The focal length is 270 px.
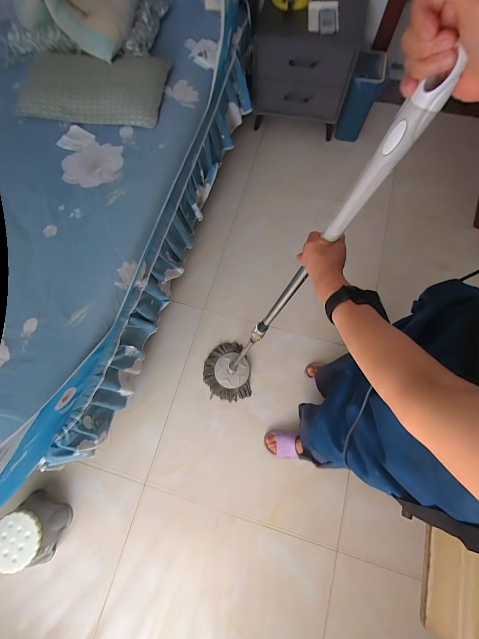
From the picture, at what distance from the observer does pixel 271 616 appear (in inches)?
36.66

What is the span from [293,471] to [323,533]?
224 millimetres

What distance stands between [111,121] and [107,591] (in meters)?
1.772

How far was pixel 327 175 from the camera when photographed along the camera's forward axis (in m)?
1.526

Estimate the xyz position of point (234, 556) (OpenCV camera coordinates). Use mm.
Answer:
(-18, 875, 1007)

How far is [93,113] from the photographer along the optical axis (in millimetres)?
1056

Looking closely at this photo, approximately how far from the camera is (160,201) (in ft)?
3.353

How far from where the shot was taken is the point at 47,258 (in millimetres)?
900

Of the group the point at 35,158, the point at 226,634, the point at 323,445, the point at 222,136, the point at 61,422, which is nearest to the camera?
the point at 323,445

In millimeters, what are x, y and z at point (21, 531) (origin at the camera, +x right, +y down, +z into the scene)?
(-738, 716, 920)

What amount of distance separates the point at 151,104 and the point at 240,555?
1.762 meters

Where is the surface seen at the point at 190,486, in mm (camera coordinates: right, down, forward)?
(-192, 658, 1069)

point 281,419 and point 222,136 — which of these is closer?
point 281,419

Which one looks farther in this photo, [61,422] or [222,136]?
[222,136]

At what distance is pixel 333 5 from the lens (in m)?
1.256

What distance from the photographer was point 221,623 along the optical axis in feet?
3.081

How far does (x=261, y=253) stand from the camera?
1432mm

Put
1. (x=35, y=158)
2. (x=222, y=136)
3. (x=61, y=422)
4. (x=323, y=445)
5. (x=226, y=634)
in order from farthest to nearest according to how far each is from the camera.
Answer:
(x=222, y=136) → (x=35, y=158) → (x=226, y=634) → (x=61, y=422) → (x=323, y=445)

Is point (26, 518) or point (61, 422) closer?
point (61, 422)

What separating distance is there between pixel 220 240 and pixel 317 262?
0.986 metres

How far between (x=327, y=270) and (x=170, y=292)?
89.7cm

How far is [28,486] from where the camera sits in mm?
1048

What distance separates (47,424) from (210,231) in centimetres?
100.2
